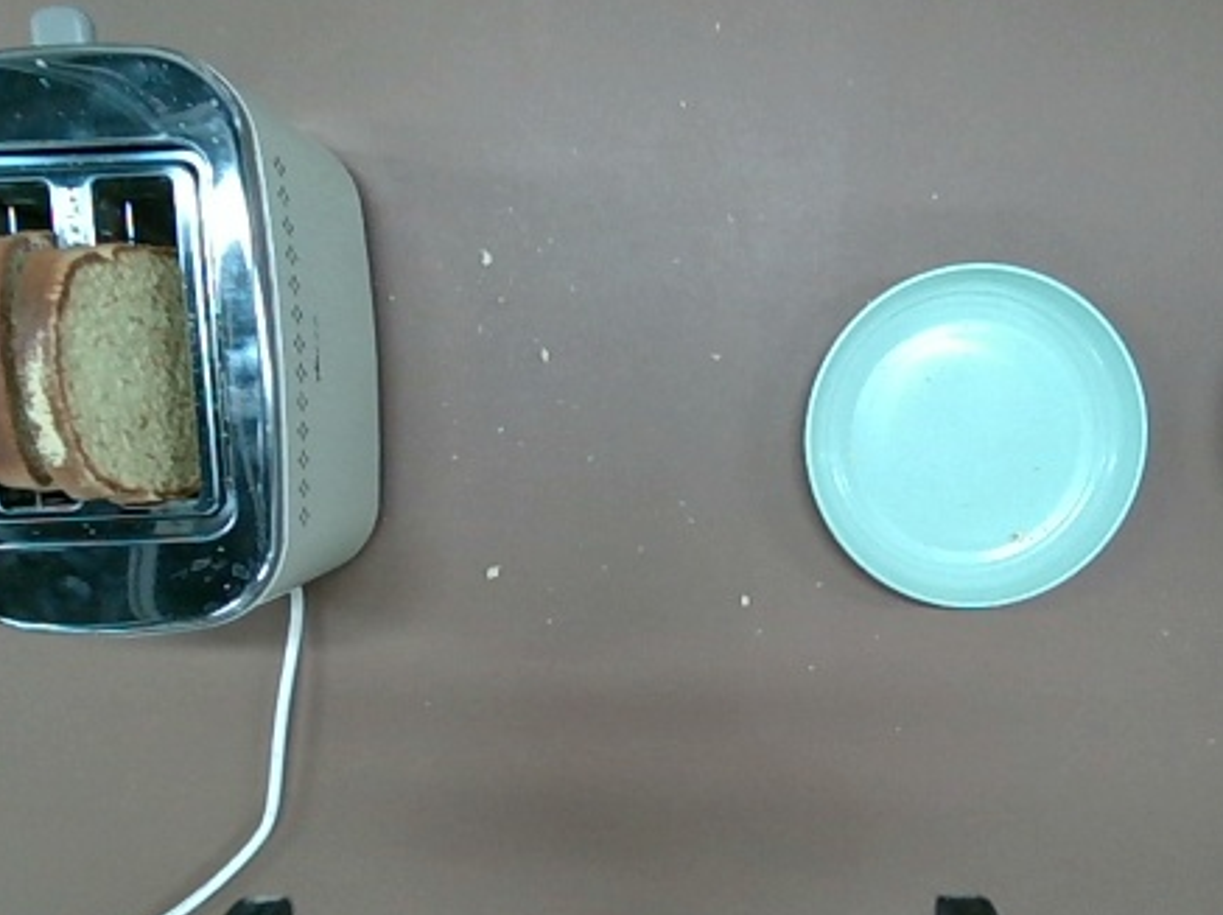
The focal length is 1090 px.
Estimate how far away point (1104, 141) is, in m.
0.630
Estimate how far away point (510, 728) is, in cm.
66.4
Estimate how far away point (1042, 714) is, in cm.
66.7
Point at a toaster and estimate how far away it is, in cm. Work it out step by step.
Pixel: (71, 135)
Edges: (122, 46), (161, 630)
Size in pixels = sqrt((161 - 122)**2 + (630 - 46)**2) = 585 px
True size ~ 24.6 cm
Distance = focal length * true size / size in pixels = 1090 * 24.6 / 585 = 45.8 cm
